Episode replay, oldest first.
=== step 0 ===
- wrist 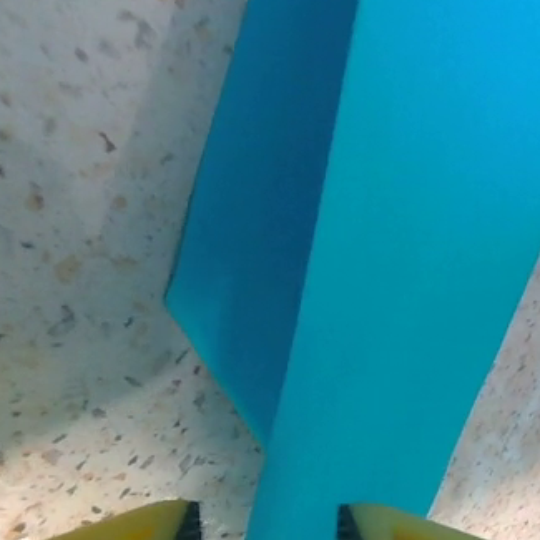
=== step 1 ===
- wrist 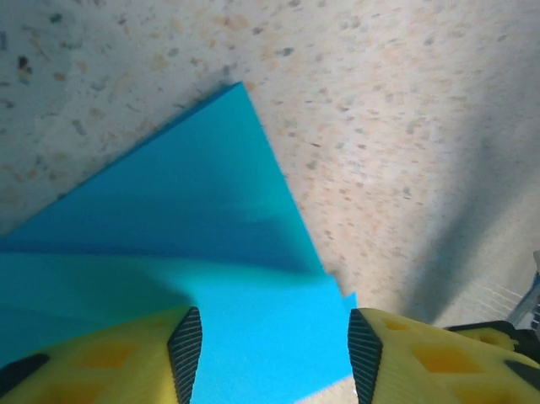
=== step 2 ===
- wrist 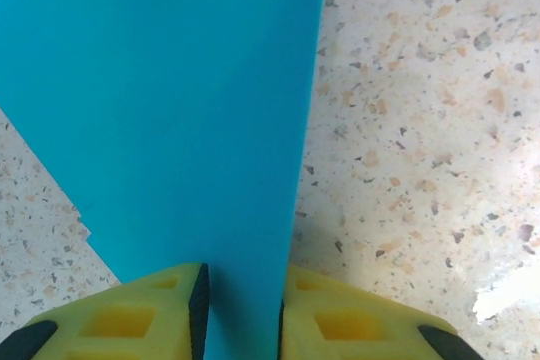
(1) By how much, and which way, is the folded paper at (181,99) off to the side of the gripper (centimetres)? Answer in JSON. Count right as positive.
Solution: {"right_cm": -1.4}
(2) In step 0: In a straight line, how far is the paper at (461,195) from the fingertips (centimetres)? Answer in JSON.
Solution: {"estimate_cm": 8.3}
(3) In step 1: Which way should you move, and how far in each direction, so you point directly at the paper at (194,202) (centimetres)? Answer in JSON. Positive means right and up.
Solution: {"right_cm": -2.3, "up_cm": 3.0}
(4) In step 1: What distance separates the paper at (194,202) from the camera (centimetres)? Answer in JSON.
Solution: {"estimate_cm": 9.3}
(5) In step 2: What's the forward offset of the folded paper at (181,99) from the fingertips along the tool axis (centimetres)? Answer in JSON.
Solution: {"estimate_cm": 2.3}
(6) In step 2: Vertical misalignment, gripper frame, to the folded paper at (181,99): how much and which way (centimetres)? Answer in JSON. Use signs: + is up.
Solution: {"up_cm": 3.7}
